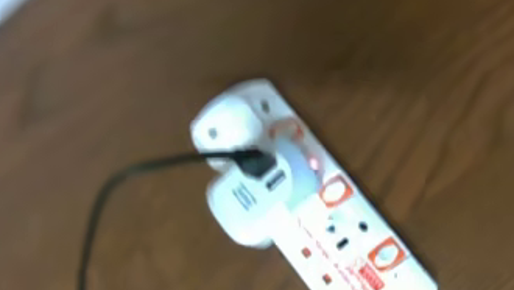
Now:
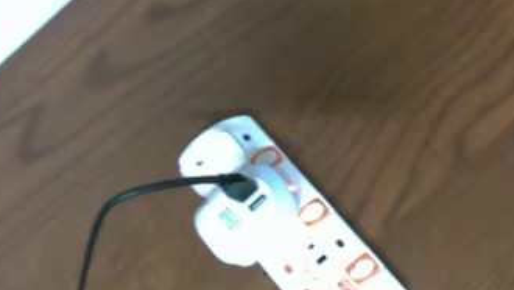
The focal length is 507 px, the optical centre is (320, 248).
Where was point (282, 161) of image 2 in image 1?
[303, 134]
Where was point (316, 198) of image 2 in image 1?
[339, 176]
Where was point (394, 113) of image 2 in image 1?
[427, 84]
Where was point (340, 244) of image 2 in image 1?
[363, 227]
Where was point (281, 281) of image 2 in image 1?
[298, 265]
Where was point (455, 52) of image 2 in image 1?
[498, 17]
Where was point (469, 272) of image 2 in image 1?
[502, 262]
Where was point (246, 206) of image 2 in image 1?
[263, 184]
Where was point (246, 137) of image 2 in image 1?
[264, 106]
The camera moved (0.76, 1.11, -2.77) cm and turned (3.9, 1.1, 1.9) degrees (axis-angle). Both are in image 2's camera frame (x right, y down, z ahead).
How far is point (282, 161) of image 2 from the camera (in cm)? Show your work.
In image 1: (303, 134)
Lens distortion: small
With the camera's turn undone = (303, 134) rotated by (-3.9, -1.1, -1.9) degrees = (290, 170)
Disparity in y = 170 - 161 = 9 px, too small to triangulate
Estimated depth ≈ 37.8 cm
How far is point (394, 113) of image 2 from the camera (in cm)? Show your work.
In image 1: (427, 84)
Lens distortion: small
With the camera's turn undone = (427, 84) rotated by (-3.9, -1.1, -1.9) degrees = (410, 119)
Disparity in x = 410 - 394 = 16 px
Pixels from centre = 410 - 320 = 90 px
Depth = (focal length · move right - pixels from centre · move ahead) / disparity = (507 · 0.76 - 90 · (-2.77)) / 16 = (385.32 - (-249.3)) / 16 = 634.62 / 16 = 39.7 cm
